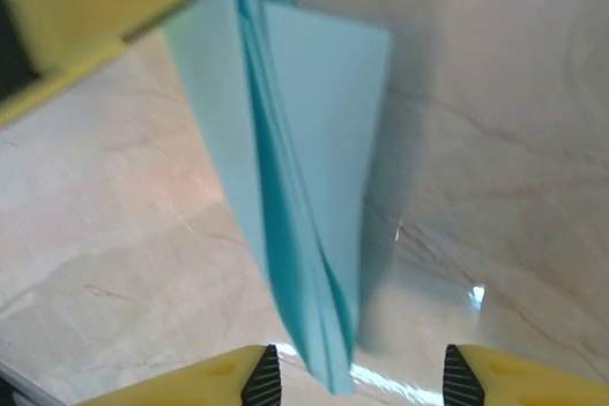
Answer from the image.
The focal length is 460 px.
With depth held fixed, what translation aligns the gripper with the light-blue paper plane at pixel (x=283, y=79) in m? Left 0.018 m and up 0.050 m.
How far left or right of the fingertips is the marble in m? Right 0.034 m.
I need the approach-axis distance from the fingertips to the marble. Give it in m. Around 0.008 m.
